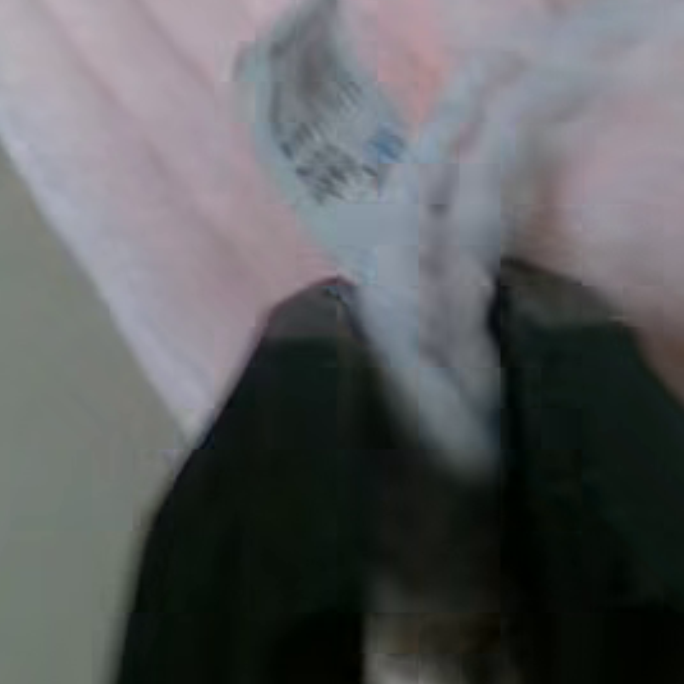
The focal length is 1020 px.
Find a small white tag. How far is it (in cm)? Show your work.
Position in the image: (327, 128)
Opposite edges: (264, 160), (389, 101)
Size in the image = sqrt((389 - 264)^2 + (160 - 101)^2) = 138 px
Real size: about 1.5 cm
Depth = focal length * real size / size in the image = 1020 * 1.5 / 138 = 11.1 cm
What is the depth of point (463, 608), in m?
0.074
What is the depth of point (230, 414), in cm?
6.9
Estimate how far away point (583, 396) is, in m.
0.068
